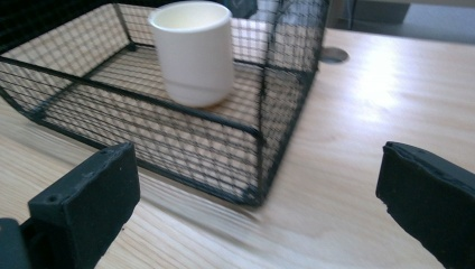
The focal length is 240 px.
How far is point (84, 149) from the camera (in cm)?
27.1
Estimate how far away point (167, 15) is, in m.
0.266
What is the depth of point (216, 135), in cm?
26.6
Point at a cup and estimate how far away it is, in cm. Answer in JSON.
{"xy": [193, 53], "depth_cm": 23.1}
